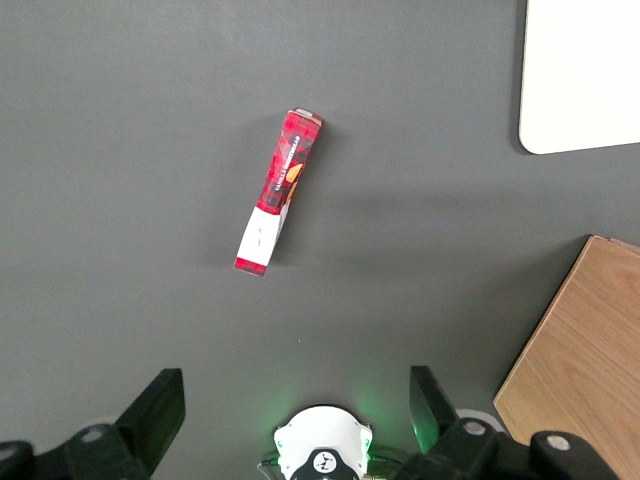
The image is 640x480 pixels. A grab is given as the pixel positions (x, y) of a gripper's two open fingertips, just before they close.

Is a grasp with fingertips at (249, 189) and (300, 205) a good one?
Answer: Yes

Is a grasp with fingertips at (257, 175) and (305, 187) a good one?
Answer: Yes

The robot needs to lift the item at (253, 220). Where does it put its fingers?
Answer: [[256, 185], [297, 201]]

